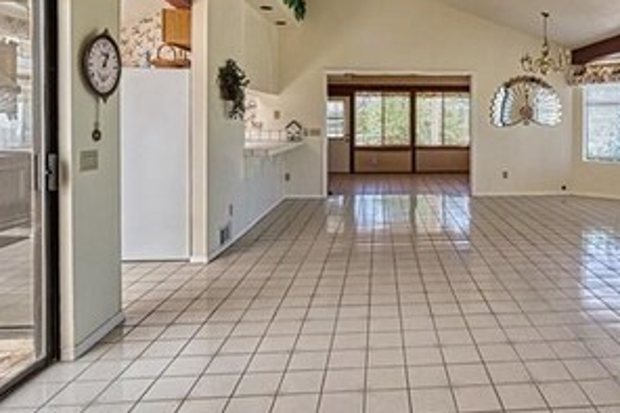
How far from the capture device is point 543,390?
2.54 meters

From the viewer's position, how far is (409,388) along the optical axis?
2670mm

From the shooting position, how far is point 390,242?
5694mm

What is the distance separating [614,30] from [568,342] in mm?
5138

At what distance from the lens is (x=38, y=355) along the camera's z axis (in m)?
3.16

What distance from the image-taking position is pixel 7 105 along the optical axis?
9.59ft

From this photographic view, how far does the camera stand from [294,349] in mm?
3220

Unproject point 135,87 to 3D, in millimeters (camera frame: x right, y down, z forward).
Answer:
(-1444, -1050, 4972)

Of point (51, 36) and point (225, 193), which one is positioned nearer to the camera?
point (51, 36)

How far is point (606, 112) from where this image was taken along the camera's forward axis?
7782mm

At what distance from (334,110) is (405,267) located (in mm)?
8230

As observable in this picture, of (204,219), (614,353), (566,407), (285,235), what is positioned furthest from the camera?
(285,235)

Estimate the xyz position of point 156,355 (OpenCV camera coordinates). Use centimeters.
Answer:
(-76, 75, 326)

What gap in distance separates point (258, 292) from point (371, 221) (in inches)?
114

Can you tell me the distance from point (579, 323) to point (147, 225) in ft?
11.8

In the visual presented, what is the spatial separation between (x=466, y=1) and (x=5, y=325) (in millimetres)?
6571

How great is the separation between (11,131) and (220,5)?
2739mm

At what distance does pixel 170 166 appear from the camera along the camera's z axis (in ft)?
16.5

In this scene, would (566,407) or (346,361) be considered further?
(346,361)

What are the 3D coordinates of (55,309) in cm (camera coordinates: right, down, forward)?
(-123, 48, 318)

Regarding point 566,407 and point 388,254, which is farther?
point 388,254

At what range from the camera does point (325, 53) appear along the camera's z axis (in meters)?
8.44

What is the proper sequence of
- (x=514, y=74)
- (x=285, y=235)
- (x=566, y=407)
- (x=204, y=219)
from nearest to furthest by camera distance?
(x=566, y=407), (x=204, y=219), (x=285, y=235), (x=514, y=74)
